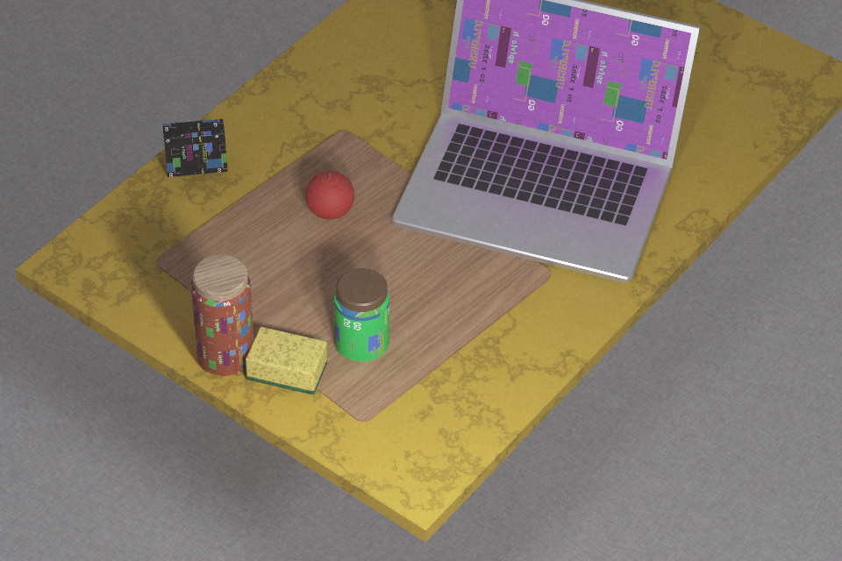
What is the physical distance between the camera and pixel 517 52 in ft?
9.93

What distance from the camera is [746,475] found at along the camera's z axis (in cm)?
369.2

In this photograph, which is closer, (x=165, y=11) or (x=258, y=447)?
(x=258, y=447)

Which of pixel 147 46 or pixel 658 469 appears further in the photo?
pixel 147 46

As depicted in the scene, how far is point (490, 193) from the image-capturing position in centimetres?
299.2

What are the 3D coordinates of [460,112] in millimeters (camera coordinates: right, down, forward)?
(54, -227, 3086)

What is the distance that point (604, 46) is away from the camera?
117.66 inches

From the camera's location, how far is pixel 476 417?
108.45 inches

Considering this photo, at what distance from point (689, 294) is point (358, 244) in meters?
1.16

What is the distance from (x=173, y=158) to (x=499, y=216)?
436mm

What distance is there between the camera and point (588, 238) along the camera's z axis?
2938 millimetres

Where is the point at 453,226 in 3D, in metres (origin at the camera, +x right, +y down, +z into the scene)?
(0.041, -0.070, 2.950)

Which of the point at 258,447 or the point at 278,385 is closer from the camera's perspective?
the point at 278,385

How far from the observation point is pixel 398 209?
2969 millimetres

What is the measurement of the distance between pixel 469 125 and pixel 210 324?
1.788ft

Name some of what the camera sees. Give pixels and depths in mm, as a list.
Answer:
- box (195,147): 2992 mm
- sponge (286,360): 2755 mm

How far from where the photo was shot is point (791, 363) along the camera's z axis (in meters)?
3.85

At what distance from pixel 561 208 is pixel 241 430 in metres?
0.97
